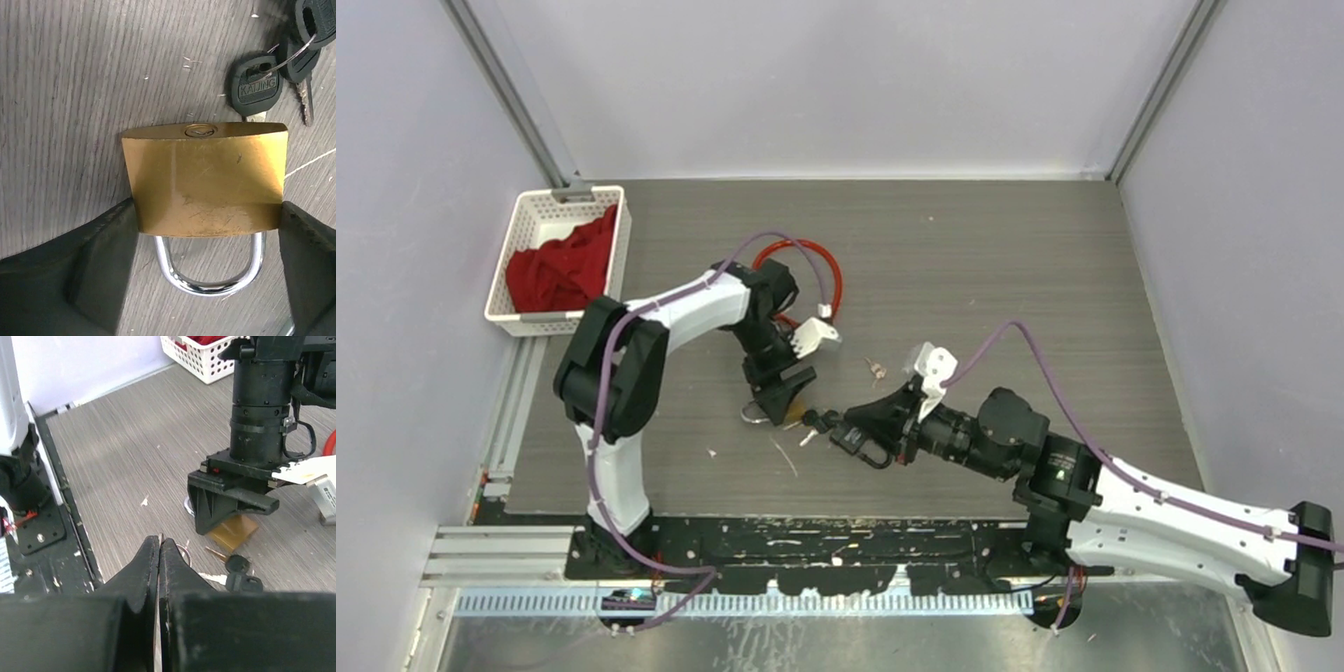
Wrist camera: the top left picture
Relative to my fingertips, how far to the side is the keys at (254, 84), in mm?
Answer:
Right 22mm
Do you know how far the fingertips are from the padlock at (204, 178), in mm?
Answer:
About 32mm
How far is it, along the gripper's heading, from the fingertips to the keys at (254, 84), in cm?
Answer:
About 3.0cm
